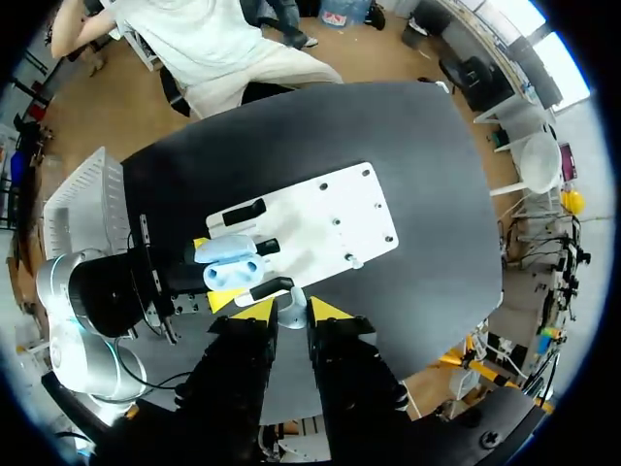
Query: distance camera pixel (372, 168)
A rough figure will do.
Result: Approx. 34 centimeters.
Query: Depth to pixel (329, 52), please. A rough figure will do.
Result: Approx. 114 centimeters.
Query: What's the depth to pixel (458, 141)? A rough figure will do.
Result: Approx. 37 centimeters.
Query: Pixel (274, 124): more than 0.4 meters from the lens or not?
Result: Nope.
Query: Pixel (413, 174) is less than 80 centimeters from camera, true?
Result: Yep.
